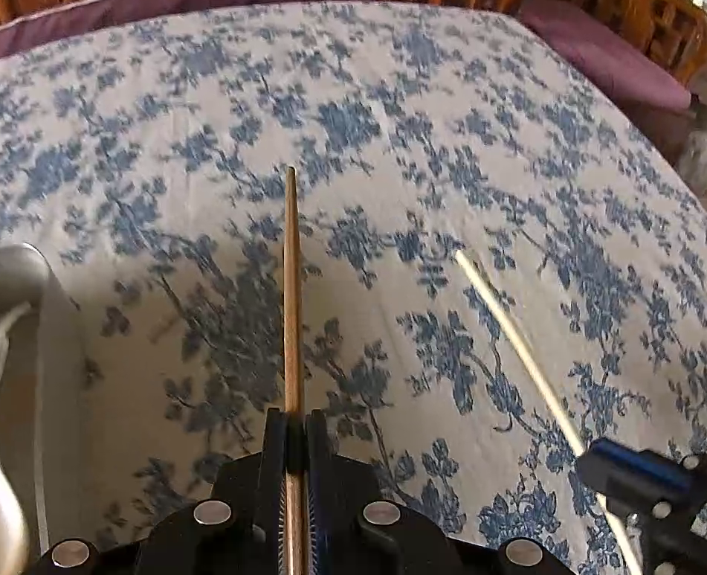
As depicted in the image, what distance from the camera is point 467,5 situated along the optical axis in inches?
29.99

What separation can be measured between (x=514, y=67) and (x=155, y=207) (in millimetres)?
422

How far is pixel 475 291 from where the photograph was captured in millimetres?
262

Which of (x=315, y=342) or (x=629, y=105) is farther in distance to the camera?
(x=629, y=105)

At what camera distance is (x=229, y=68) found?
0.381 meters

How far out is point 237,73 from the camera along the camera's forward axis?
0.376 meters

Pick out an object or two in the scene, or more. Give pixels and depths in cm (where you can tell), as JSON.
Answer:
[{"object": "metal tray", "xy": [59, 310], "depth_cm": 17.4}, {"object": "brown chopstick", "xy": [292, 288]}]

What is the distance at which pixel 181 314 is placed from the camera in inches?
8.96

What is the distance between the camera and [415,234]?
0.281m

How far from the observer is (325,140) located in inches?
12.86

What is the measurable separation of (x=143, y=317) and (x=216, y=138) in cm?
15.7

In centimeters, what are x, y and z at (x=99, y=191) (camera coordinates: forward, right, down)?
(27.3, -17.0, -6.8)

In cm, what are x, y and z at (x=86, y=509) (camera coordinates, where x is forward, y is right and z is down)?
(15.6, -11.3, 9.7)

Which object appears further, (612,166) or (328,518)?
(612,166)

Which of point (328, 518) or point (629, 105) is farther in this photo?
point (629, 105)

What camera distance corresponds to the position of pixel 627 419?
226mm

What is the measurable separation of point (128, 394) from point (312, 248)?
0.131 m

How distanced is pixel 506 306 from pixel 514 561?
0.682 feet
